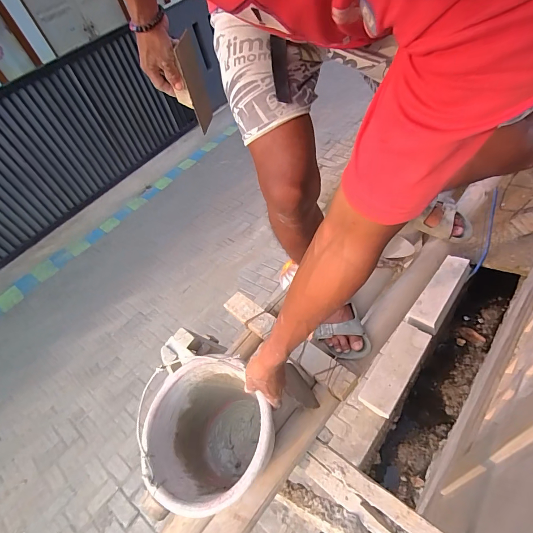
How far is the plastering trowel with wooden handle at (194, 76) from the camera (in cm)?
62.8
